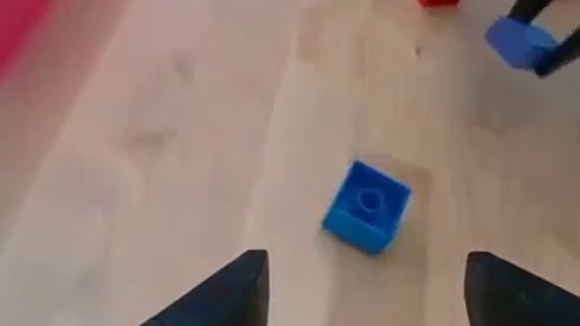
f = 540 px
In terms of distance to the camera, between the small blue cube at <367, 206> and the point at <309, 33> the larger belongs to the point at <309, 33>.
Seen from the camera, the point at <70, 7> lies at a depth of 29.7 centimeters.
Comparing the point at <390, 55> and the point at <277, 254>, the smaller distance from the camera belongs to the point at <277, 254>.
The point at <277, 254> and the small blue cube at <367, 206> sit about 4.9 centimeters from each other.
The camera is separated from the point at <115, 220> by 23.9 centimeters.
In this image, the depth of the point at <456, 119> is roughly 32.4 centimeters.
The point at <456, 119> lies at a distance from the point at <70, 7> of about 22.8 centimeters.
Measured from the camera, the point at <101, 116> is 26.6 centimeters away.
